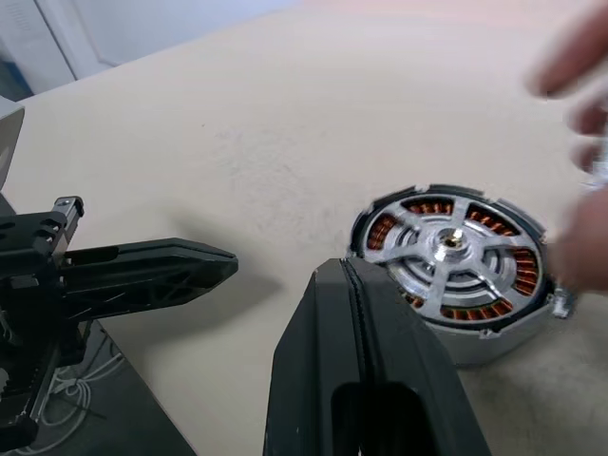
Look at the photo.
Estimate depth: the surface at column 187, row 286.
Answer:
16.7 centimeters
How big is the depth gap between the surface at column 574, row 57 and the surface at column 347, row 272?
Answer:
3.0 centimeters
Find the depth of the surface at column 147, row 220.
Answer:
24.9 centimeters
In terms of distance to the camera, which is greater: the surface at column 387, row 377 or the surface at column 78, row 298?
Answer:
The surface at column 78, row 298
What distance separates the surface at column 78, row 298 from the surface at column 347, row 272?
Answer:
12.1 centimeters
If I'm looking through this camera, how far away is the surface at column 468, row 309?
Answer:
13.8 centimeters
